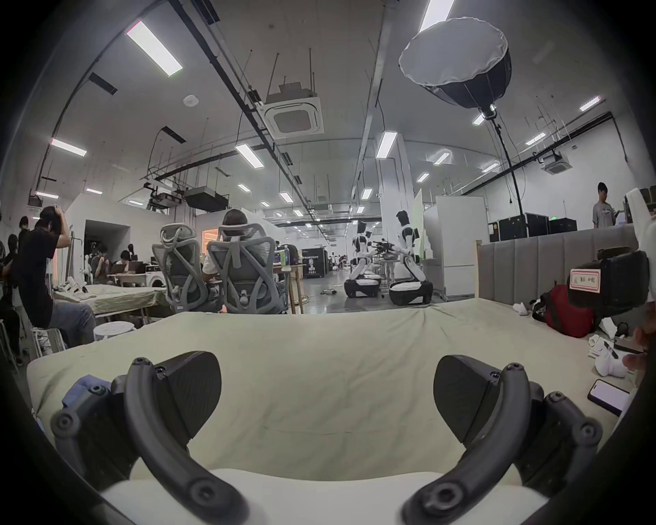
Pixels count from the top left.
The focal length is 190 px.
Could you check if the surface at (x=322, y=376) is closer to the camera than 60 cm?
Yep.
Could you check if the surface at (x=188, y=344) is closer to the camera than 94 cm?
Yep.
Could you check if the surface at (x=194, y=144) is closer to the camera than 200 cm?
Nope.
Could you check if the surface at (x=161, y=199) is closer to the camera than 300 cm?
Nope.
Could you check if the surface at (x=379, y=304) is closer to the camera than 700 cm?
Yep.
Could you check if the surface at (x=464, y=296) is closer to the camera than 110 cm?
Nope.
